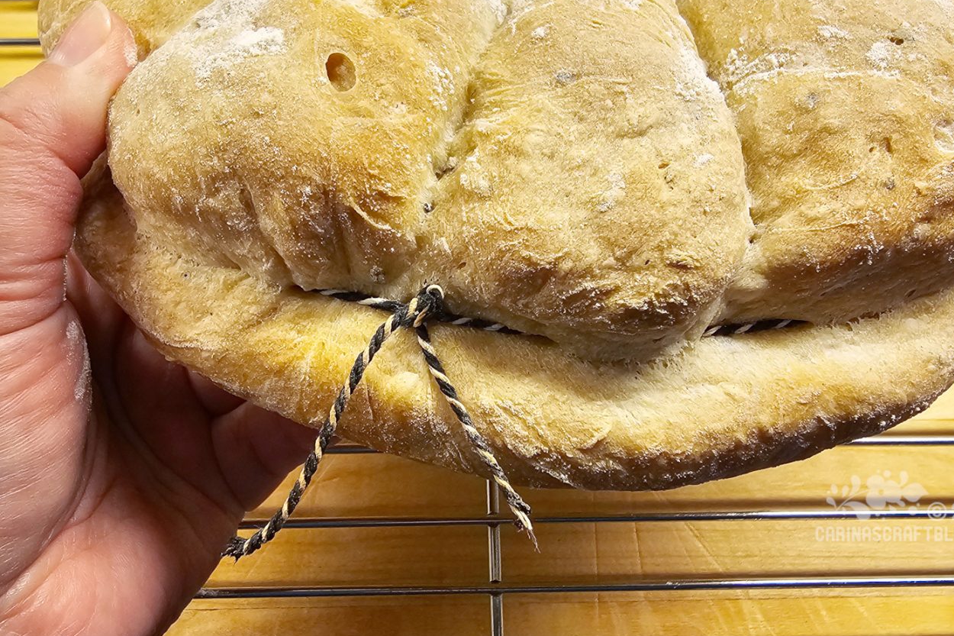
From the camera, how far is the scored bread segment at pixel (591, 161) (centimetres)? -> Depth: 21.1 centimetres.
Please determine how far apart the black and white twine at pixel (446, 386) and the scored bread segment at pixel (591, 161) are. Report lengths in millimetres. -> Roughly 56 millimetres.
